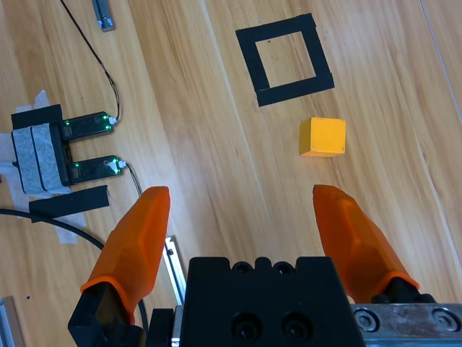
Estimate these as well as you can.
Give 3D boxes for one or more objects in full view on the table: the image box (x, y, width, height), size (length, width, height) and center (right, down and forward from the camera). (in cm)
- yellow cube: [300, 117, 46, 40], [4.5, 4.2, 3.9], [10.4, -3.9, 33.4] cm

